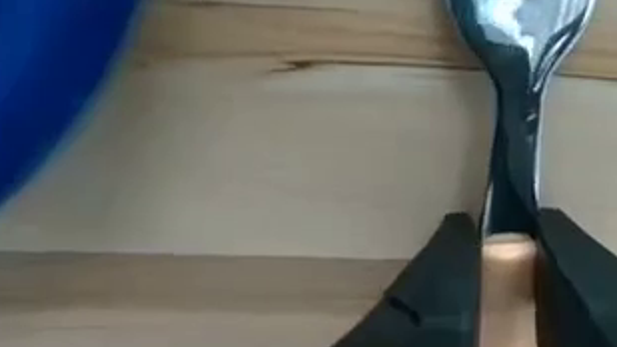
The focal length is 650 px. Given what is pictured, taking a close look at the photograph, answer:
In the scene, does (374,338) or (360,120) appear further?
(360,120)

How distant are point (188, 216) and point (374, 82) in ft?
0.124

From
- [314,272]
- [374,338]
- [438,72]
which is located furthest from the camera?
[314,272]

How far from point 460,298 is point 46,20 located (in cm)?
5.4

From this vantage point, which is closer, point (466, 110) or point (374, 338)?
point (374, 338)

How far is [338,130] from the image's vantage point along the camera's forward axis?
10.2cm

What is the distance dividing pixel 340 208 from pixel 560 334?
1.74 inches

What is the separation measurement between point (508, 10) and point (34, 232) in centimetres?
8.1

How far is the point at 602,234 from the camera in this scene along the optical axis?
0.114 m

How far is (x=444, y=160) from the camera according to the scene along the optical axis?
0.105m

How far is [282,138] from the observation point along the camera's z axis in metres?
0.103

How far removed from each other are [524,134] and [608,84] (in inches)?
0.69

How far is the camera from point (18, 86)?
7.7 cm

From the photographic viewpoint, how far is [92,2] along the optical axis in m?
0.073

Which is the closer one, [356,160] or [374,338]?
[374,338]

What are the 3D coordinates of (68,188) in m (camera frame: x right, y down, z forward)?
(-0.036, 0.002, 0.108)

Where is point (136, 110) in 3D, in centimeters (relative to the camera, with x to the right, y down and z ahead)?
(-2.4, -0.9, 10.1)

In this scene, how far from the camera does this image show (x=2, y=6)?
0.075 m

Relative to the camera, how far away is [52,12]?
73 mm

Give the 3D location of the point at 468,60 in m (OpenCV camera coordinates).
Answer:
(0.024, -0.017, 0.095)

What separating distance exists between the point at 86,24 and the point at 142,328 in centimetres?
6.6

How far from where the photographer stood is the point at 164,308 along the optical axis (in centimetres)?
12.2

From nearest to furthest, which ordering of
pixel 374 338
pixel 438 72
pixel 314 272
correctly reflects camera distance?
1. pixel 374 338
2. pixel 438 72
3. pixel 314 272
